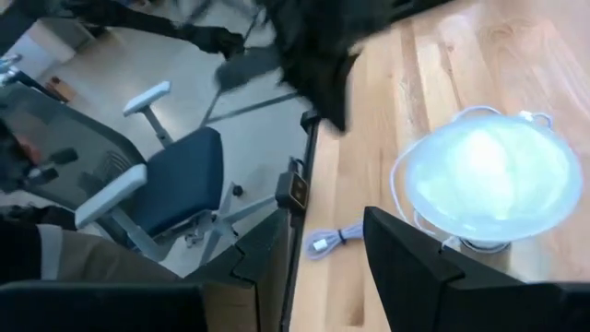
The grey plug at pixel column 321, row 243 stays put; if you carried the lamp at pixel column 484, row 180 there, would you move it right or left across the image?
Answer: Left.
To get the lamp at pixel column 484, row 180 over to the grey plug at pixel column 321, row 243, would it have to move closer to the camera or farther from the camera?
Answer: Farther.
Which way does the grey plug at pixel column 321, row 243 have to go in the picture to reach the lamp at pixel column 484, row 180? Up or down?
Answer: Up.
